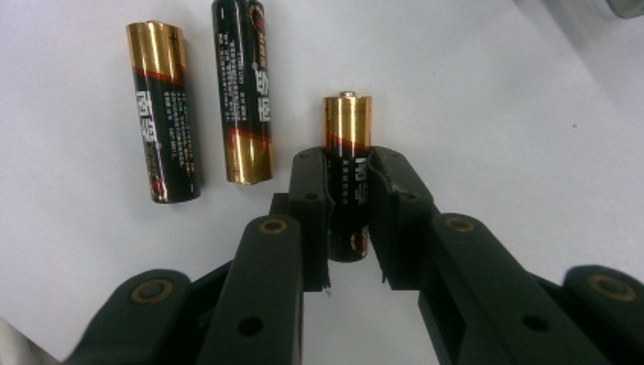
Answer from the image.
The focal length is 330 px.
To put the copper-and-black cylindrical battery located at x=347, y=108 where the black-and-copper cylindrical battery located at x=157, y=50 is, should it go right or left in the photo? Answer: left
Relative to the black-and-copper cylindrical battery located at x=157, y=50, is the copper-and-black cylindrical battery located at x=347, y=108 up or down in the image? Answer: down
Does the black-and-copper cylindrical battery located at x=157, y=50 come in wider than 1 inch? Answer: no
